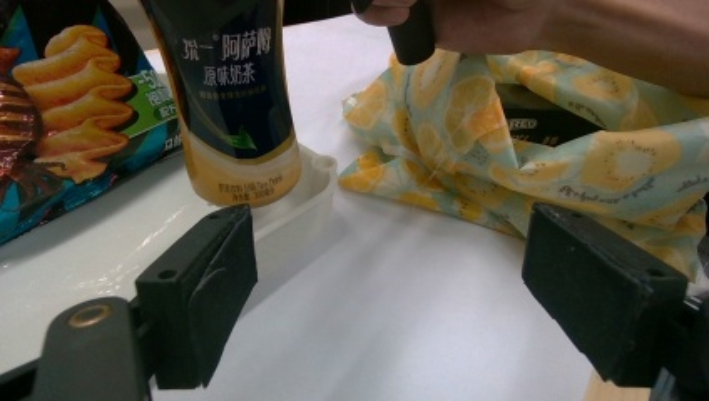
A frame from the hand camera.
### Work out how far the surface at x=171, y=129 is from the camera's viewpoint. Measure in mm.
250 mm

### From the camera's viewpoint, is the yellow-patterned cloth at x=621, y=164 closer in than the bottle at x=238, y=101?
no

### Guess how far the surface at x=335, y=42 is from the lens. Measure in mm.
508 mm

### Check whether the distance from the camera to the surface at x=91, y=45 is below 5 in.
no

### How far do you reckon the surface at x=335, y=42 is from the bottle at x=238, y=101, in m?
0.399 m

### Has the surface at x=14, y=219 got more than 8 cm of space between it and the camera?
yes

